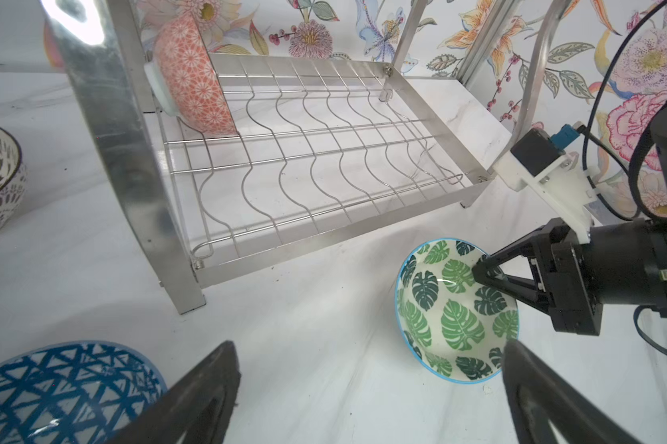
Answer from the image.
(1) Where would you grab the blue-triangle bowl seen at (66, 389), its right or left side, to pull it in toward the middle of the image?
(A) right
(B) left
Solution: (A)
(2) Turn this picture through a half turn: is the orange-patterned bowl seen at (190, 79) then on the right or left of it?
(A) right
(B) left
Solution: (A)
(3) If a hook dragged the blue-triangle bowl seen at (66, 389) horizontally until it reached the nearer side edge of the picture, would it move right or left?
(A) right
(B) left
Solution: (B)
